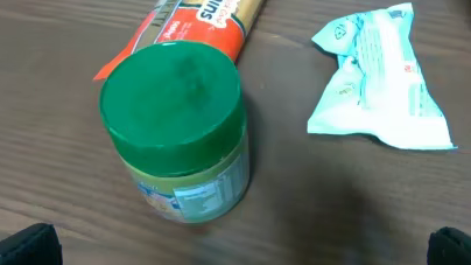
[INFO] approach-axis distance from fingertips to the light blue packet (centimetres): 13.2
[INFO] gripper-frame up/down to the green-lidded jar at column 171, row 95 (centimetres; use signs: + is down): -0.4
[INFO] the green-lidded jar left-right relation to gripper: left
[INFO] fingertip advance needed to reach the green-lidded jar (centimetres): 8.6
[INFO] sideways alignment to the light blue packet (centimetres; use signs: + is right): 7.9
